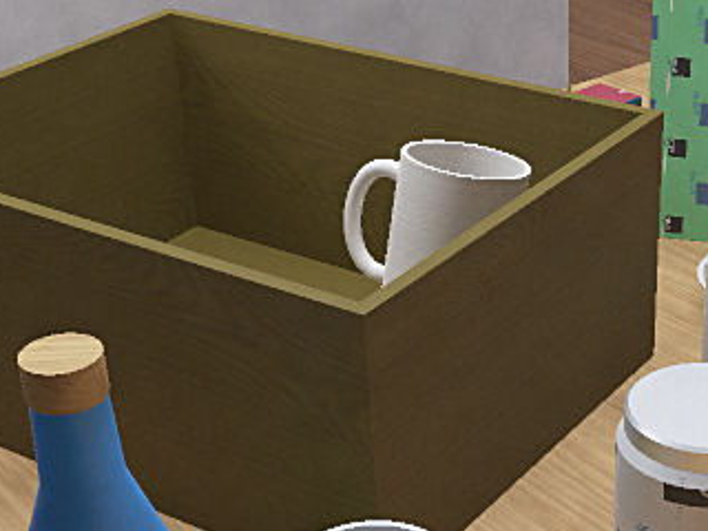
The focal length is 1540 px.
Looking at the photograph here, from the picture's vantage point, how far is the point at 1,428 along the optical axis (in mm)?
939

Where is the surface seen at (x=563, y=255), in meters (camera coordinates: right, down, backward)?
(0.117, -0.006, -0.858)

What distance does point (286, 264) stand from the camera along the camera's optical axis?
1.14m

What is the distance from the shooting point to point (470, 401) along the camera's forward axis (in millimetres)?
811

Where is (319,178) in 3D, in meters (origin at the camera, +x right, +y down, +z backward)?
(-0.024, -0.062, -1.108)

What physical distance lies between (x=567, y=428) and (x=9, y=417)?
329mm

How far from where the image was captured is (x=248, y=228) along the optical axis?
1174 mm

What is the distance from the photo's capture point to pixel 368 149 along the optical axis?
106.8 centimetres

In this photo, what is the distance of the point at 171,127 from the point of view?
1.16 meters

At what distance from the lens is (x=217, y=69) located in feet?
3.70

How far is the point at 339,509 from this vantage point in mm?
779

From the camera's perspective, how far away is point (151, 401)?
83.8 cm

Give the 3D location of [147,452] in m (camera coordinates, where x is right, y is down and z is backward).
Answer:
(-0.113, 0.103, -0.859)
